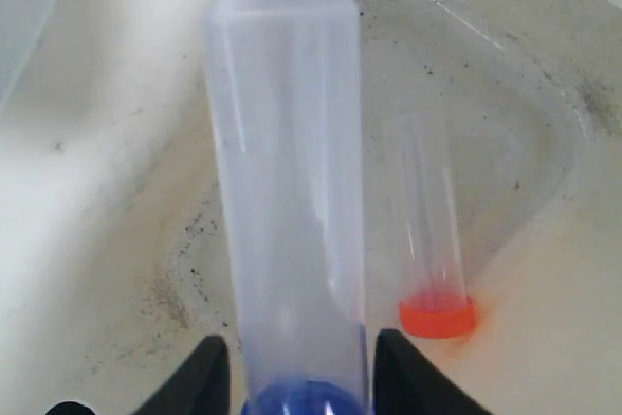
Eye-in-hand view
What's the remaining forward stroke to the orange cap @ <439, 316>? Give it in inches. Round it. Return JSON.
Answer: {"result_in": 5}
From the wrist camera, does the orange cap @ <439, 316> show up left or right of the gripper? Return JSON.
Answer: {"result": "right"}
